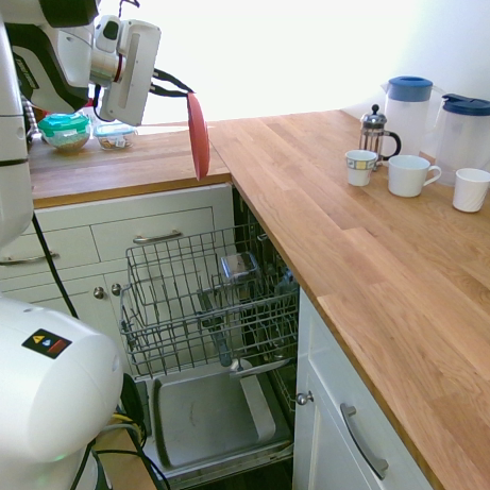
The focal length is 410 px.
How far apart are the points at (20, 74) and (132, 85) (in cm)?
27.0
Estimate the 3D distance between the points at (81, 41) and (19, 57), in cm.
15.0
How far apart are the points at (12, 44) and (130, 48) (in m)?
0.33
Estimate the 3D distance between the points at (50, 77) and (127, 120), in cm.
27.0
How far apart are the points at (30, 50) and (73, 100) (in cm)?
14.4
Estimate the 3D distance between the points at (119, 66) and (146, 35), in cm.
8.1
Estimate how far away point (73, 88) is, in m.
0.64
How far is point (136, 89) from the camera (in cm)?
82.4
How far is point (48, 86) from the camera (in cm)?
59.9
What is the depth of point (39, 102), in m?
0.65
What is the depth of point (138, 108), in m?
0.84
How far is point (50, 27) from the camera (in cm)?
50.4
